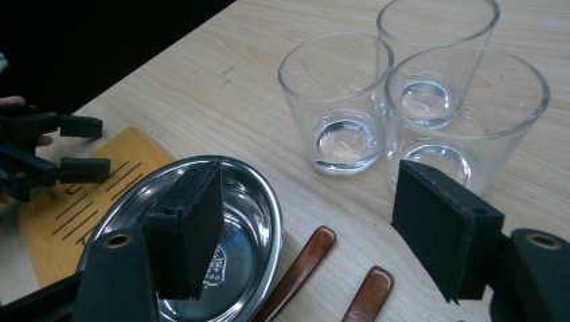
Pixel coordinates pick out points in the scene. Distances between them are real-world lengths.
The distance separating point (183,262) and point (277,93) is roughly 26 cm.
The 3D distance between point (243,73) and point (542,55) comes to 30 cm.
Going straight from point (132,44) to point (543,38) covers 85 cm.
From where the picture was taken, point (277,93) is about 31 cm away.
Looking through the camera, point (243,73) is about 35 cm away.
